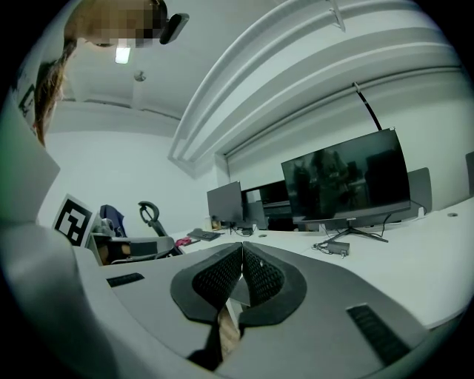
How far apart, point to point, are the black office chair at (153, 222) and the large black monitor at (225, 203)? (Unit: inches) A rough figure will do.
25 inches.
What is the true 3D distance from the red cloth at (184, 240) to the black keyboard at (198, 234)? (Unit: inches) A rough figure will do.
7 inches.
